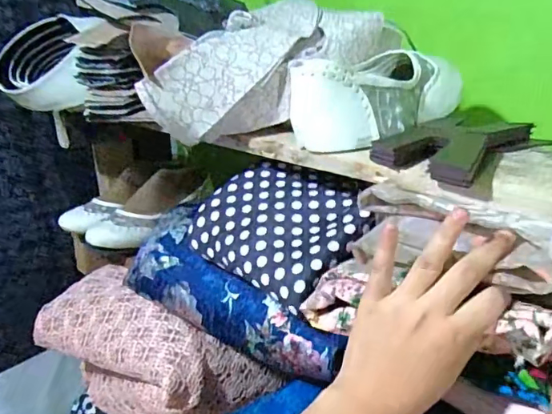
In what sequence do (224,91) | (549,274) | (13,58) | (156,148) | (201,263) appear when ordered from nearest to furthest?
(549,274) → (224,91) → (201,263) → (13,58) → (156,148)

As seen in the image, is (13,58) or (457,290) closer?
(457,290)

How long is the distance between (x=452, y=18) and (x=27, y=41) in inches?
22.79

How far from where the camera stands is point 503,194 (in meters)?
0.371

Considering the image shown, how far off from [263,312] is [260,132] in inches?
7.42

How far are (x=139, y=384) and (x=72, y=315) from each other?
0.131m

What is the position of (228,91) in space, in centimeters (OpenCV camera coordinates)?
(-4.5, -10.9, 48.9)

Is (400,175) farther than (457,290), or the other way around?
(400,175)

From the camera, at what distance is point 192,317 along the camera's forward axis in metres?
0.551

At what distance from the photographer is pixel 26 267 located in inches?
33.72

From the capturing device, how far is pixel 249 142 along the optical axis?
20.74 inches

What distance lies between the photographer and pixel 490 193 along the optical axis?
37.5 cm

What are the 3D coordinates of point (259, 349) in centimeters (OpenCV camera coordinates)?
(-1.6, 14.2, 49.6)

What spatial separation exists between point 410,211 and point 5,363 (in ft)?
2.571

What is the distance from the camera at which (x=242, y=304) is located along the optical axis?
1.683ft

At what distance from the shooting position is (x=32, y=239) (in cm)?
84.5

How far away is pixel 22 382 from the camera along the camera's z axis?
89.2 cm

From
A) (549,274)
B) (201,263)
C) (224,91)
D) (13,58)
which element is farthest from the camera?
(13,58)

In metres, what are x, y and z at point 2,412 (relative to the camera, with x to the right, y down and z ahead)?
(-0.476, 0.360, 0.876)

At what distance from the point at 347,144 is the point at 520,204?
165mm

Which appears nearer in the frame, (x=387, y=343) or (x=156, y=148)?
(x=387, y=343)

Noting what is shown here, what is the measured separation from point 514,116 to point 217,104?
0.408 m

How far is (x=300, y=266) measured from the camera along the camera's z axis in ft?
1.455
